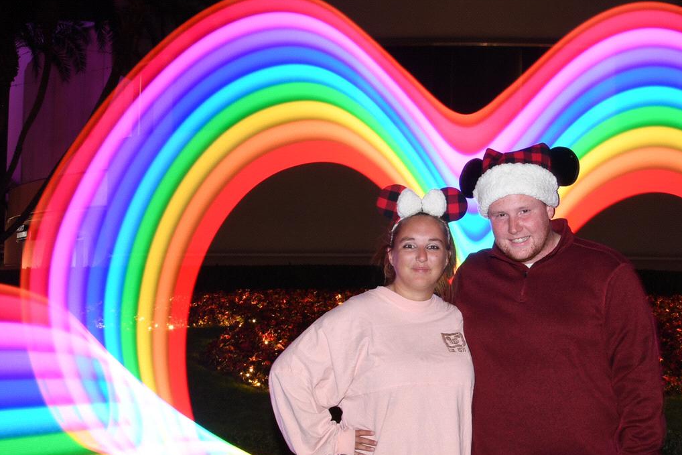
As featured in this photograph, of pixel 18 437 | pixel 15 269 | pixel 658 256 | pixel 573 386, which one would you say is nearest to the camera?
pixel 573 386

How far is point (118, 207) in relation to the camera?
351 inches

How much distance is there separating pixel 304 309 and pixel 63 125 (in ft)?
81.4

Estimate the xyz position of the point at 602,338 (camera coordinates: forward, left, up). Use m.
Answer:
(3.72, -0.98, -0.42)

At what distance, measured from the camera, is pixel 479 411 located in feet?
12.7

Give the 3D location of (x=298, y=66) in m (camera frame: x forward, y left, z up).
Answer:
(9.07, 0.37, 1.43)

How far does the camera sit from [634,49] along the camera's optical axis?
926 cm

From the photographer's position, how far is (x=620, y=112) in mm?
9631

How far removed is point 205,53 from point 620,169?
4.14 metres

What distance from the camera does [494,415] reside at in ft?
12.6

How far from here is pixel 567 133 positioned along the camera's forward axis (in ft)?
32.5

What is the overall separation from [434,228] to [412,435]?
81 centimetres

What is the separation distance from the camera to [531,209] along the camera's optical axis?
3909 mm

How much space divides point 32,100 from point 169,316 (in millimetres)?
31848

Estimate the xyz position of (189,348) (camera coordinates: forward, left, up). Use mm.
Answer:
(15108, 2166, -1752)

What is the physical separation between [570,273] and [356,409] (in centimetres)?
96

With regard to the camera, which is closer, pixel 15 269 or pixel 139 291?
pixel 139 291

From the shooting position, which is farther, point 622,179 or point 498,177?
point 622,179

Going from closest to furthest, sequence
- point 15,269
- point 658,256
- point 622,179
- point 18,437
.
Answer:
point 18,437 < point 622,179 < point 658,256 < point 15,269

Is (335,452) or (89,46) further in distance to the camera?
(89,46)

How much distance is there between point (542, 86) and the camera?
9253 millimetres

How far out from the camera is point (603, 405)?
146 inches

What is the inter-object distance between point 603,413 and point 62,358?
6.05 meters
